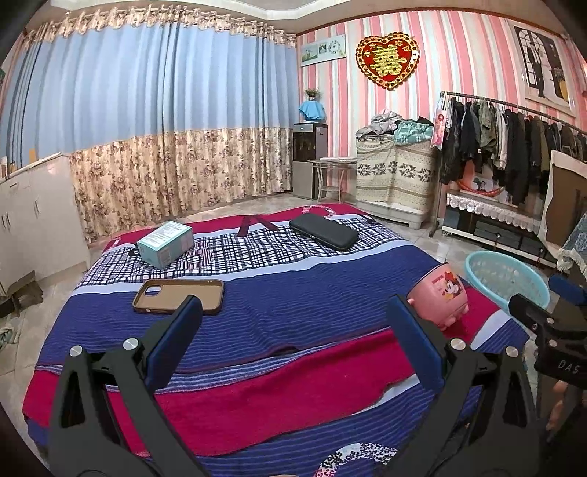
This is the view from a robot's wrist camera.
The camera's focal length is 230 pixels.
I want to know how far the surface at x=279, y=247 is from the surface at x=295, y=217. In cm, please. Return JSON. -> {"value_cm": 15.4}
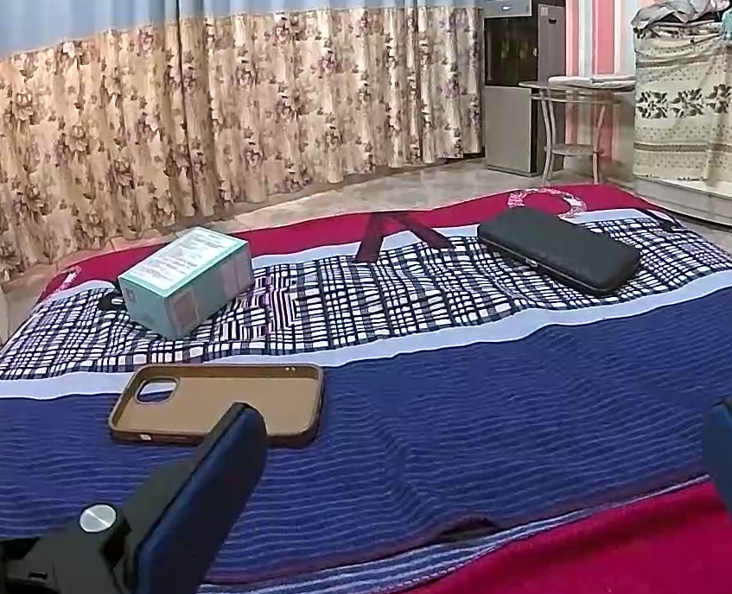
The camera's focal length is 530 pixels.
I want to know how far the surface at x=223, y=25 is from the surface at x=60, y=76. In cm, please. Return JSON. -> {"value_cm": 79.4}
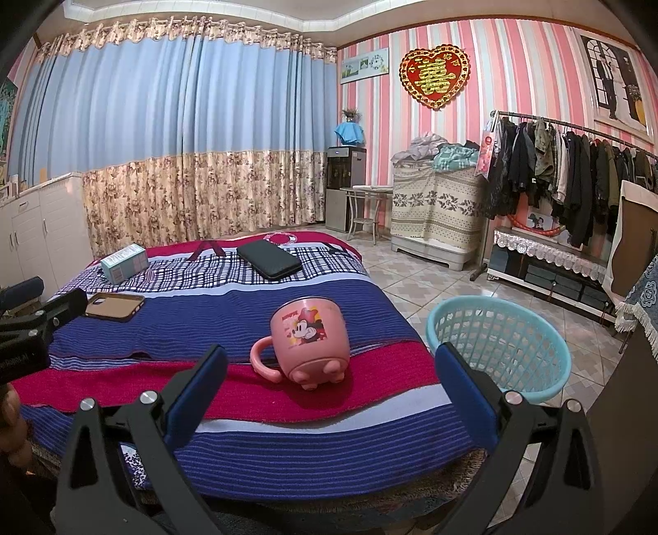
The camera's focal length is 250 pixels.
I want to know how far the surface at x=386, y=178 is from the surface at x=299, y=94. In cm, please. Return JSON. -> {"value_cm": 149.6}
